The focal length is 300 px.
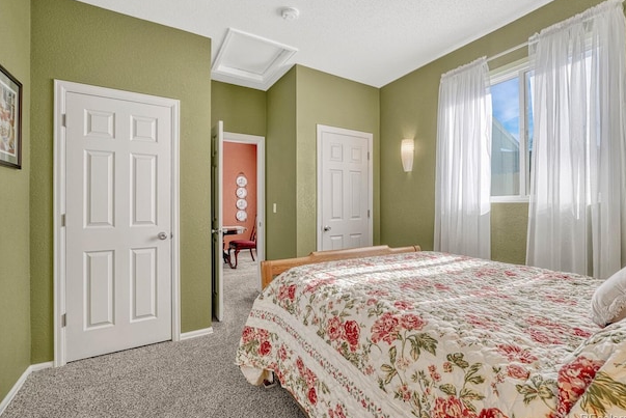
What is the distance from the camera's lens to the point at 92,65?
2382 millimetres

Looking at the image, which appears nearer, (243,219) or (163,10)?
(163,10)

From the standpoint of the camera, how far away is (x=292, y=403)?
70.3 inches

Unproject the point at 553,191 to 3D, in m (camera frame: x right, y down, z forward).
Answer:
(1.83, -0.14, 2.24)

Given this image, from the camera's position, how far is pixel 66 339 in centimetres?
228

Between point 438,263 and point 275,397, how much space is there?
1.37m

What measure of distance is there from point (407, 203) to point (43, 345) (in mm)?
3669

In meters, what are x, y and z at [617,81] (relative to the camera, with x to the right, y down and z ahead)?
(2.04, -0.86, 1.96)

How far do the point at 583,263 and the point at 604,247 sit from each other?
170mm

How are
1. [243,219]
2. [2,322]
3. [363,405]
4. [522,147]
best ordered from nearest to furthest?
1. [363,405]
2. [2,322]
3. [522,147]
4. [243,219]

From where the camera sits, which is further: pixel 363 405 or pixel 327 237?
pixel 327 237

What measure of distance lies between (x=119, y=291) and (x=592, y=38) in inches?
160

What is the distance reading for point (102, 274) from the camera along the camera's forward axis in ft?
7.86

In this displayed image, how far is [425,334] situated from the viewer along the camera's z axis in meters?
0.97

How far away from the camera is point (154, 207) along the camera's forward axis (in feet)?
8.54

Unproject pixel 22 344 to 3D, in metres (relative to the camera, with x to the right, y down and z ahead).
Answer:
(-2.00, 0.94, 2.06)

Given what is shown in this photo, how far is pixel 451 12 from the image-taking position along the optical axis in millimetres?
2505

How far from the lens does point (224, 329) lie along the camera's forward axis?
9.54ft

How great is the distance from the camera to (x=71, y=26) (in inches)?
91.3

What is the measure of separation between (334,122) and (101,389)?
3331 millimetres

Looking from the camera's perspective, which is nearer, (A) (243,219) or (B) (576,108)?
(B) (576,108)

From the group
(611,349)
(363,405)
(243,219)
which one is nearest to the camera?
(611,349)

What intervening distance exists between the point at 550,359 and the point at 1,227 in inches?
106
